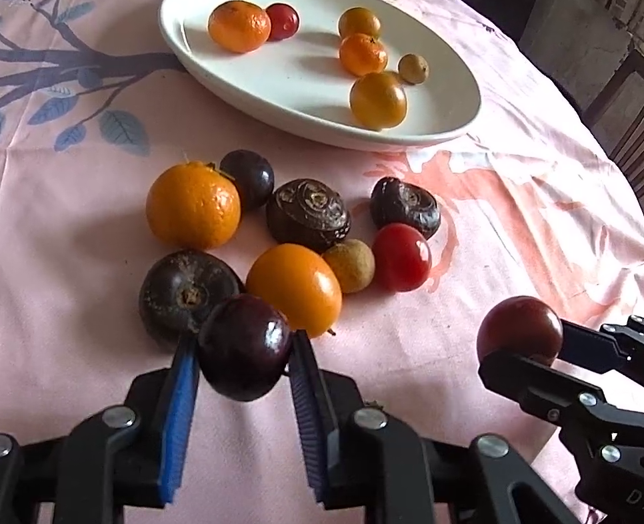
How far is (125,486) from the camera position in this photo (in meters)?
0.06

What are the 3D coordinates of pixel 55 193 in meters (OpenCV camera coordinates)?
(-0.131, -0.033, 0.169)

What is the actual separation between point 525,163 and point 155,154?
0.956ft

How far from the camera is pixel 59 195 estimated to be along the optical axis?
17.0 cm

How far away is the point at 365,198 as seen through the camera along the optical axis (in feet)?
0.76

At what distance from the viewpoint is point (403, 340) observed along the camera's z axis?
0.628 ft

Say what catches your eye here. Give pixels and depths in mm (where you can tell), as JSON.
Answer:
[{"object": "red tomato", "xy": [401, 255], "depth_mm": 188}, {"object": "dark cherry", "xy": [245, 357], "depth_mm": 105}, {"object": "small tan fruit", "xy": [350, 267], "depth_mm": 181}, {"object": "white plate", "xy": [296, 106]}]

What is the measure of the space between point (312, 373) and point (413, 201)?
0.14m

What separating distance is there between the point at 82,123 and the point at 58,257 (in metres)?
0.09

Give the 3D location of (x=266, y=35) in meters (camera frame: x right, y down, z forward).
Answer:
(-0.034, -0.161, 0.259)

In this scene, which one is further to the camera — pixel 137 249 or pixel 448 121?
pixel 448 121

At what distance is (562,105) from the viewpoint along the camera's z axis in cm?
41.1

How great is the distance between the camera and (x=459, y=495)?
2.90 inches

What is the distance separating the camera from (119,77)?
0.745 feet

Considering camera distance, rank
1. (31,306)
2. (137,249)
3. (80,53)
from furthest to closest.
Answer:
(80,53)
(137,249)
(31,306)

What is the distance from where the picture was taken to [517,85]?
40.1cm

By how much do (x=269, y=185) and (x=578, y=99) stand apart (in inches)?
65.14

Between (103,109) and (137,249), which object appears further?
(103,109)
